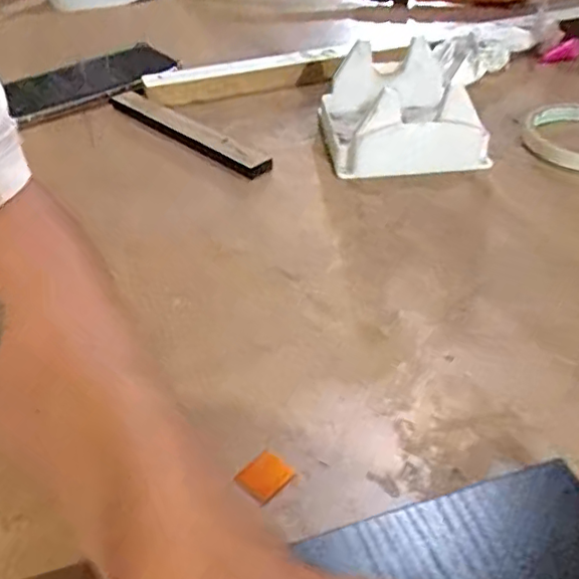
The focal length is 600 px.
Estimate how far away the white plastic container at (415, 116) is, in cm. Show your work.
Endpoints: (321, 131), (488, 131)
True size: about 12.2 cm
Size in the image = 488 - 321 = 167 px
Depth = focal length * true size / size in the image = 600 * 12.2 / 167 = 43.8 cm
